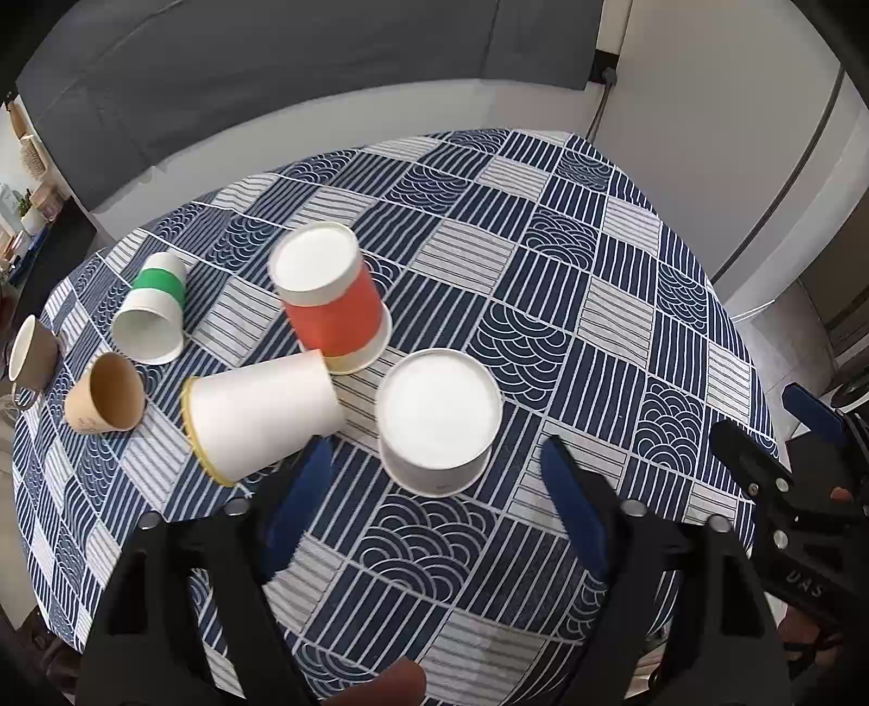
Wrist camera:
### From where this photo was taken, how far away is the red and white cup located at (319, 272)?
approximately 165 mm

